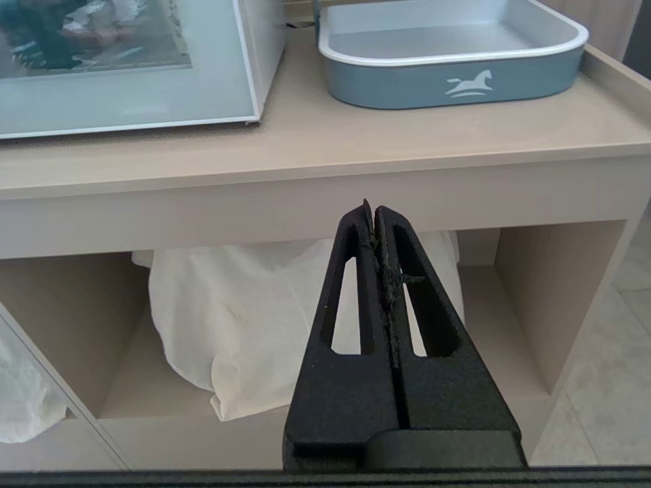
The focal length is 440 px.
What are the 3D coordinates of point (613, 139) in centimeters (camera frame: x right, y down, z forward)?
(29.6, -10.8, 44.4)

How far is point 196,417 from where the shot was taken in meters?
0.792

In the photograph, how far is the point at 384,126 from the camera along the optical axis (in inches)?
20.01

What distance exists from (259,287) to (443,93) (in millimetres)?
393

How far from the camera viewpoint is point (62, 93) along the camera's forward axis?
19.78 inches

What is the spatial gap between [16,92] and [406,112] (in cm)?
44.6

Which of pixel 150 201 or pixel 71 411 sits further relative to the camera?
pixel 71 411

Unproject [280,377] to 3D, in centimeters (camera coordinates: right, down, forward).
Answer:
(-7.8, 23.1, 76.7)

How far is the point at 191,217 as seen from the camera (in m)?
0.498

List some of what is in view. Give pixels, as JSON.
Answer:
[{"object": "mini fridge", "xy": [265, 41]}]

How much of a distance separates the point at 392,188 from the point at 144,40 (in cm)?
30.5

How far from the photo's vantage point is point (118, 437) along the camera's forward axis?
0.840 meters

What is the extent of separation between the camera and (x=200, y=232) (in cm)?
51.5

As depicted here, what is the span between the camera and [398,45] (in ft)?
2.312

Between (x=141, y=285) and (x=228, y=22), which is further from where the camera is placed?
(x=141, y=285)

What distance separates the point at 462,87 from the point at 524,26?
280 millimetres

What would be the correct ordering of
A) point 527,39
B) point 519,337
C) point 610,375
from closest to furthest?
point 527,39, point 519,337, point 610,375

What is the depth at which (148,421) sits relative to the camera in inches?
31.53
